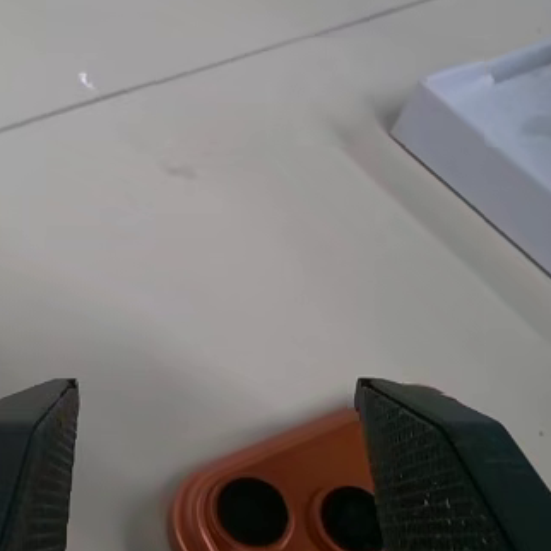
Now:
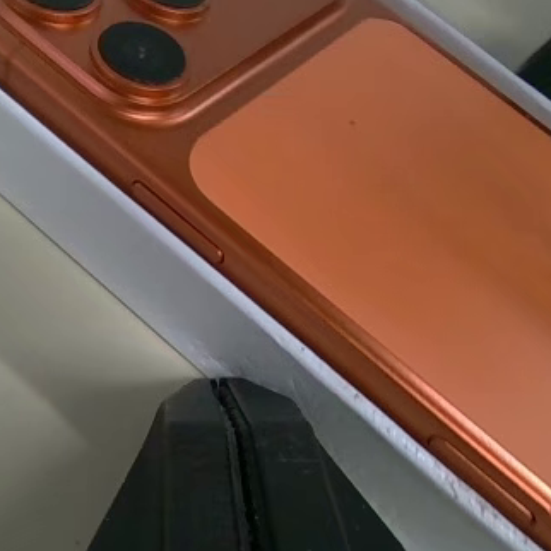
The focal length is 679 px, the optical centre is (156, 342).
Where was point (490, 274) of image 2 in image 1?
out of view
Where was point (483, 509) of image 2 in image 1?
out of view
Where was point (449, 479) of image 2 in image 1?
out of view
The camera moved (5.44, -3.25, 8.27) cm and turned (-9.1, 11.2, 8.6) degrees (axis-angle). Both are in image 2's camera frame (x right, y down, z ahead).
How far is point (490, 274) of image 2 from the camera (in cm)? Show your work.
In image 1: out of view, so can't triangulate
Depth by eye ≈ 10.1 cm
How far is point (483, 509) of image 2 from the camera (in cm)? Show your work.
In image 1: out of view, so can't triangulate
Depth by eye ≈ 8.6 cm
